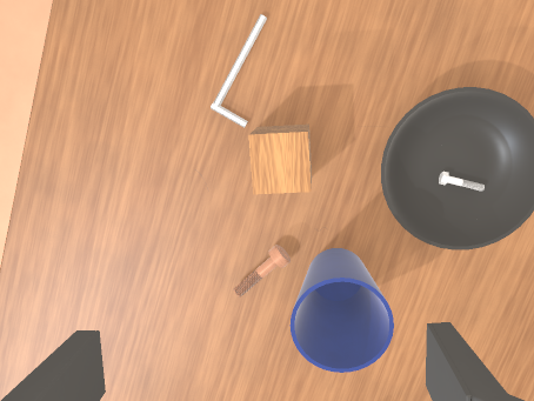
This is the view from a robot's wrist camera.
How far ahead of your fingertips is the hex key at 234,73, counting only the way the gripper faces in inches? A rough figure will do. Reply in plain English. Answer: 11 inches in the pointing direction.
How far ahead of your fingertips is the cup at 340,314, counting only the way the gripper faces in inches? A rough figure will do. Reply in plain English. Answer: 11 inches in the pointing direction.
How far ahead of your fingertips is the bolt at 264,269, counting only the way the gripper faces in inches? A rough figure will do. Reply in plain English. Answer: 11 inches in the pointing direction.
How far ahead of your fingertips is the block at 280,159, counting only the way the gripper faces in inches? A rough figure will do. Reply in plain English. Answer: 9 inches in the pointing direction.
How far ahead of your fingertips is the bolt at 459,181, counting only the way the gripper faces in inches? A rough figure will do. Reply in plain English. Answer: 11 inches in the pointing direction.
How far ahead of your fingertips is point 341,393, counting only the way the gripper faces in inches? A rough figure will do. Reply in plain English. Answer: 12 inches in the pointing direction.
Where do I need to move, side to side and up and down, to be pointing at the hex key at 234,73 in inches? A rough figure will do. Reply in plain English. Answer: Shift 2 inches left and 3 inches up.
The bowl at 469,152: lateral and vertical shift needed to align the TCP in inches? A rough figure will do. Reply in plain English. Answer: It needs 6 inches right and 1 inch up.
